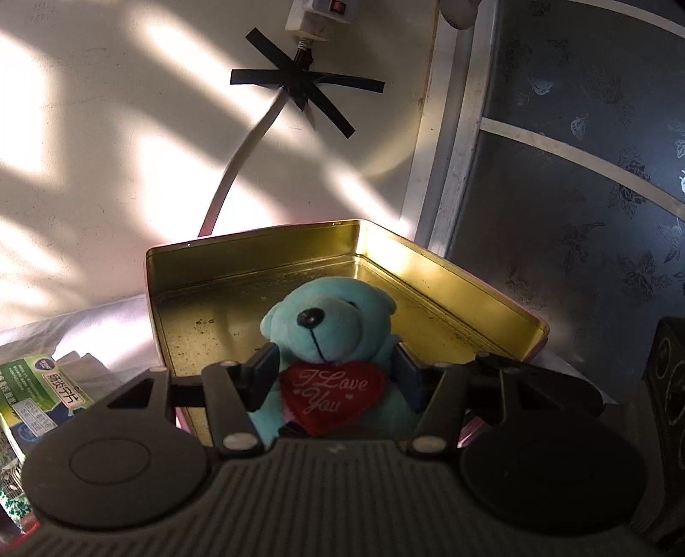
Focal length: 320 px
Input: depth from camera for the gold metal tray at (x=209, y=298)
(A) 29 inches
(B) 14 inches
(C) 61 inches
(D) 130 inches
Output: B
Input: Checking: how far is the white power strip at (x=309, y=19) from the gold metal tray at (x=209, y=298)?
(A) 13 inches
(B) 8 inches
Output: A
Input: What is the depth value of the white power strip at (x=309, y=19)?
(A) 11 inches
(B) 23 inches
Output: A
